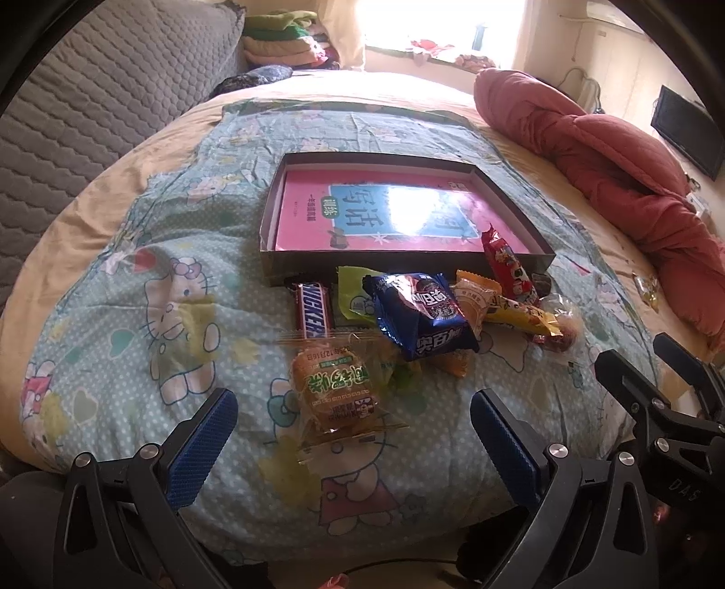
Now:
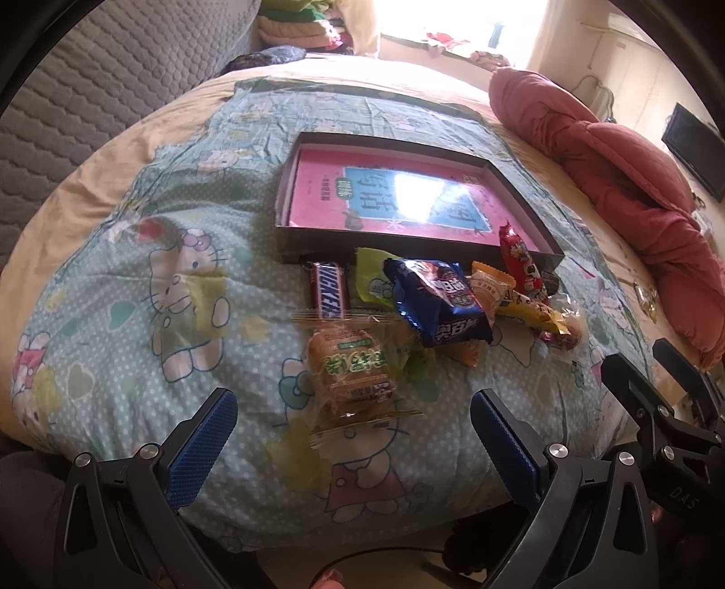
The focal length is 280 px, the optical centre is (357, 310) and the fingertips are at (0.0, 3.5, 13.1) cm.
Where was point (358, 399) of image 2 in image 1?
[340, 416]
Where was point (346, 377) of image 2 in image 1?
[328, 395]
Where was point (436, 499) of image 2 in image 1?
[431, 510]
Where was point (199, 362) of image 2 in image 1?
[193, 385]
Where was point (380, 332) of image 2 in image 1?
[362, 348]
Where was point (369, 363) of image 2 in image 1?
[350, 379]
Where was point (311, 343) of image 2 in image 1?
[294, 363]
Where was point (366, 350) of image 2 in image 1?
[347, 367]
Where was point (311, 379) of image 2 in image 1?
[297, 398]
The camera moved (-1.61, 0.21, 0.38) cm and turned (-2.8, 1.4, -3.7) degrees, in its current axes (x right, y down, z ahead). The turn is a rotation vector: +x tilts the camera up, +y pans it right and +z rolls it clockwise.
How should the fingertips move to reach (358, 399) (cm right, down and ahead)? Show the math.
In image 1: (340, 416)
Lens distortion: small
Corrected for the turn = (340, 416) rotated by (2.8, -1.4, 3.7) degrees = (327, 399)
Disparity in x = 327 - 358 = -31 px
Pixels from centre = 327 - 357 = -30 px
Depth = (focal length × move right - pixels from centre × move ahead) / disparity = (280 × (-1.61) - (-30) × 0.38) / (-31) = (-450.8 - (-11.4)) / (-31) = -439.4 / (-31) = 14.2 cm
Right of the camera ≈ 0.1 cm
Down from the camera ≈ 4.7 cm
Offset = (right, down, depth) - fingertips = (0.1, 4.7, 14.2) - (0.0, 3.5, 13.1) = (0.1, 1.2, 1.1) cm
Is that point where the fingertips would close? maybe
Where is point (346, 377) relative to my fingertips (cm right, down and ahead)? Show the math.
In image 1: (328, 395)
Lens distortion: small
Corrected for the turn = (328, 395) rotated by (2.8, -1.4, 3.7) degrees = (317, 378)
Disparity in x = 317 - 346 = -29 px
Pixels from centre = 317 - 357 = -40 px
Depth = (focal length × move right - pixels from centre × move ahead) / disparity = (280 × (-1.61) - (-40) × 0.38) / (-29) = (-450.8 - (-15.2)) / (-29) = -435.6 / (-29) = 15.0 cm
Right of the camera = (x - centre x) × depth / focal length = (346 - 357) × 15.0 / 280 = -0.6 cm
Down from the camera = (y - centre y) × depth / focal length = (377 - 310) × 15.0 / 280 = 3.6 cm
Offset = (right, down, depth) - fingertips = (-0.6, 3.6, 15.0) - (0.0, 3.5, 13.1) = (-0.6, 0.1, 1.9) cm
Is that point where the fingertips would close? no
